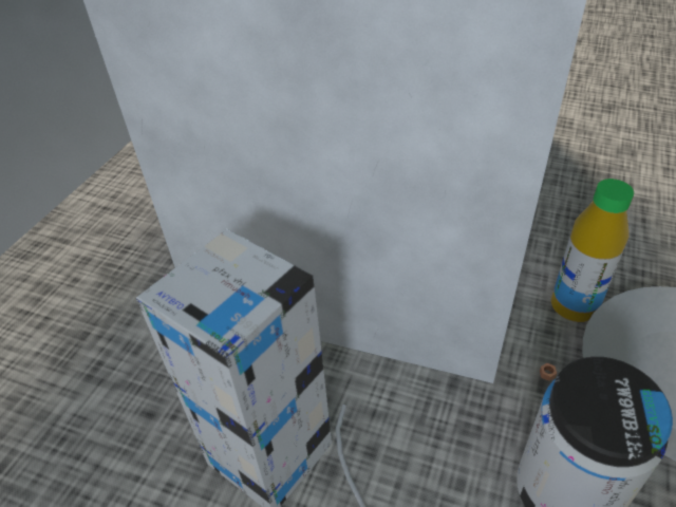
Camera-to-jar seen at [595, 436] range?
A. 34 cm
B. 55 cm
-> A.
Find the real distance, not the image one, between the bottle seen at [593, 251] and the point at [452, 349].
A. 15 cm
B. 28 cm
C. 8 cm
D. 4 cm
-> A.
distance from camera to the bottle seen at [593, 251]?
A. 30 cm
B. 85 cm
C. 143 cm
D. 50 cm
-> D.
Tell which is farther away: the point at [449, 312] or the box seen at [245, 362].
A. the box seen at [245, 362]
B. the point at [449, 312]
-> B.
What's the camera's distance to the point at [575, 86]?
A. 10 cm
B. 43 cm
C. 89 cm
D. 21 cm
-> C.
